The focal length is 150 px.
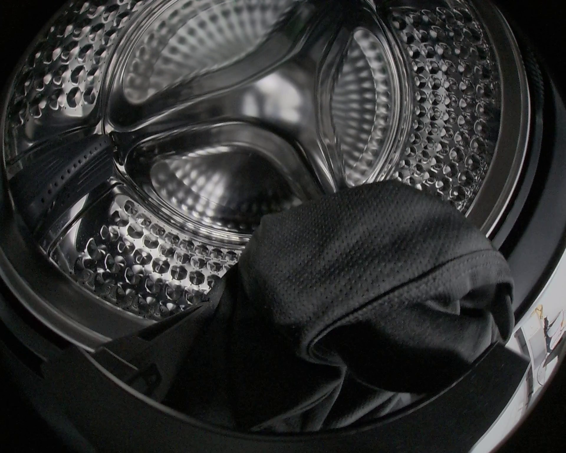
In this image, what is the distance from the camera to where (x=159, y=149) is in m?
0.162

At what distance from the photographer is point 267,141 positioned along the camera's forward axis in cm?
18.8

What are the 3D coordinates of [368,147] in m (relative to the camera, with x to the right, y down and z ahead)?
(0.161, -0.150, 0.246)

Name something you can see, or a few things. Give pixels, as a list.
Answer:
- drum [194, 177]

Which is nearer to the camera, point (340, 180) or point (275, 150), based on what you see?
point (275, 150)

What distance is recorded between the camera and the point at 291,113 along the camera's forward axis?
6.61 inches

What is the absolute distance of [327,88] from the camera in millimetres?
147

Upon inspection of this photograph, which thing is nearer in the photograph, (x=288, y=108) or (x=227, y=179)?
(x=288, y=108)

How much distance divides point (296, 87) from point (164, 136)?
7.11 inches

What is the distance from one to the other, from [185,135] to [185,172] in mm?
53

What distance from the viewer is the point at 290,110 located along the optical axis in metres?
0.165

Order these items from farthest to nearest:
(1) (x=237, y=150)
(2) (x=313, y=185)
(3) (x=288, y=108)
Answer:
(2) (x=313, y=185)
(1) (x=237, y=150)
(3) (x=288, y=108)

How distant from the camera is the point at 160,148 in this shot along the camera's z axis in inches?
6.39

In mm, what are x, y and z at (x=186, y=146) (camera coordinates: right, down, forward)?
(-130, -108, 171)

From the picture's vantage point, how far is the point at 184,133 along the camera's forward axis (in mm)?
159

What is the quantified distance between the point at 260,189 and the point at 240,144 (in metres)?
0.074

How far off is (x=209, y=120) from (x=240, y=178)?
0.091m

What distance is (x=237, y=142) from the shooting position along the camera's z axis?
0.183 meters
